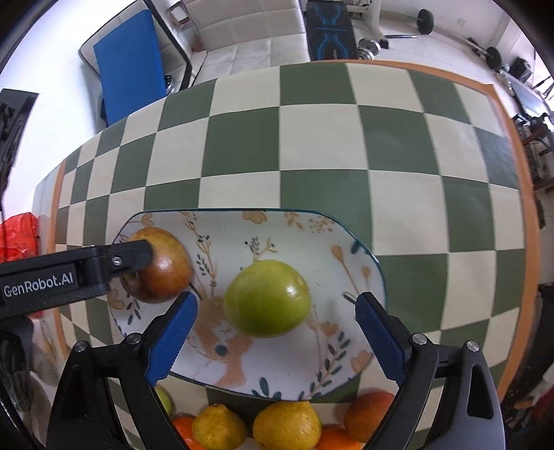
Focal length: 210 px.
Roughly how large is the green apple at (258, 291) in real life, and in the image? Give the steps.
Real size ≈ 5.1 cm
Endpoints: (240, 270), (292, 330)
Apparent size = √((292 − 240)² + (330 − 270)²) = 79 px
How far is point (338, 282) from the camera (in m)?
0.156
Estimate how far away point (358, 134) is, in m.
0.172
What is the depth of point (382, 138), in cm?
16.7
